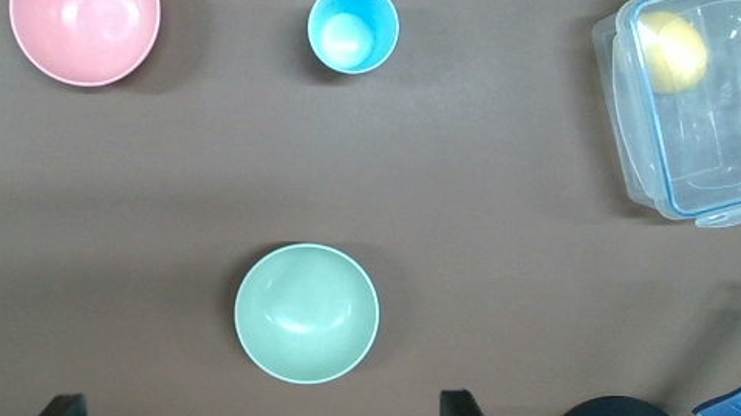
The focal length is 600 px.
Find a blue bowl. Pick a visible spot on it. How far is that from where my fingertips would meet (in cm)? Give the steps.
Where the fingertips would meet: pixel (266, 399), depth ≈ 16.4 cm
Blue bowl: pixel (355, 17), depth ≈ 57.5 cm
Forward = object depth - fingertip depth = 57.5 - 16.4 = 41.1 cm
Right of the fingertips ≈ 5.8 cm
Down from the fingertips ≈ -21.8 cm
Total distance = √(forward² + right² + down²) = √(41.1² + 5.8² + (-21.8)²) = 46.9 cm
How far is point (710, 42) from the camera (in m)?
0.550
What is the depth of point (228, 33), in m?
0.586
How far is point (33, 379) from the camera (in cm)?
61.9
